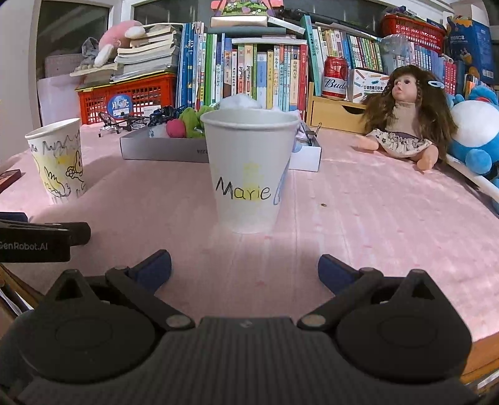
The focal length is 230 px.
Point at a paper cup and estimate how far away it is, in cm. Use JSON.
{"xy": [250, 144], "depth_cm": 14.6}
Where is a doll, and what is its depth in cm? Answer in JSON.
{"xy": [408, 118], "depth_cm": 38.1}
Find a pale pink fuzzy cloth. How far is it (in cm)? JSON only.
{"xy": [389, 217], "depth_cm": 21.5}
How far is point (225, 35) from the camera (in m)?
0.523
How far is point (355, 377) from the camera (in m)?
0.034
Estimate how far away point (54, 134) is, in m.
0.175
